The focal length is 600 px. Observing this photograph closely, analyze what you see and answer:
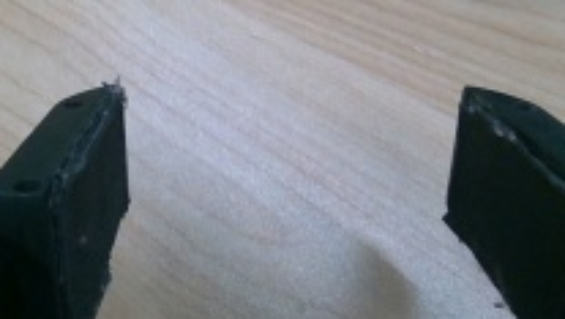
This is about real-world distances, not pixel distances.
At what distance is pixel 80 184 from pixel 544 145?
6.0cm

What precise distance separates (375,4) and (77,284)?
11.2 cm

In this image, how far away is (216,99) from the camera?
0.136 metres

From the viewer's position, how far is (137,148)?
128mm

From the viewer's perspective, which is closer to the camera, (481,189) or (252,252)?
(481,189)

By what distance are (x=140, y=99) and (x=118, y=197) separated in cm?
4.4

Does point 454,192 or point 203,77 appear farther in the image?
point 203,77

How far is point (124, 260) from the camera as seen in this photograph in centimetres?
11.6

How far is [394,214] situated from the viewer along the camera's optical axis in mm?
128

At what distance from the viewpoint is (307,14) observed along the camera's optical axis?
15.1cm

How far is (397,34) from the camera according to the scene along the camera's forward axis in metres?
0.152

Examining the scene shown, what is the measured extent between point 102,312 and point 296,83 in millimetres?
67

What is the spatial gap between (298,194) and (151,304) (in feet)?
0.122

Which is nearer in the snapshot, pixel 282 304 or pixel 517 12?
pixel 282 304

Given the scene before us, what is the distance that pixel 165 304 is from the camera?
4.46 inches

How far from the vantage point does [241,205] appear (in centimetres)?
12.5

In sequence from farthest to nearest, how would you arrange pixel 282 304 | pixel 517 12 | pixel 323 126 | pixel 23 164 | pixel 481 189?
pixel 517 12
pixel 323 126
pixel 282 304
pixel 481 189
pixel 23 164

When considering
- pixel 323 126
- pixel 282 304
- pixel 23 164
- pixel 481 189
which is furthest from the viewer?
pixel 323 126

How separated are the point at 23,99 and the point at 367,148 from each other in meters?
0.078

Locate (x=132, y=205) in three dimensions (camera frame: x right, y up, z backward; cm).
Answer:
(-3.1, -0.9, -12.2)

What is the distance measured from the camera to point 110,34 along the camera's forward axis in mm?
142

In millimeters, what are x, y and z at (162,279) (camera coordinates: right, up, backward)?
(-23, -23, -115)

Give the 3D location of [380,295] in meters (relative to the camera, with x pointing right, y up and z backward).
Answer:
(0.019, -0.026, -0.119)
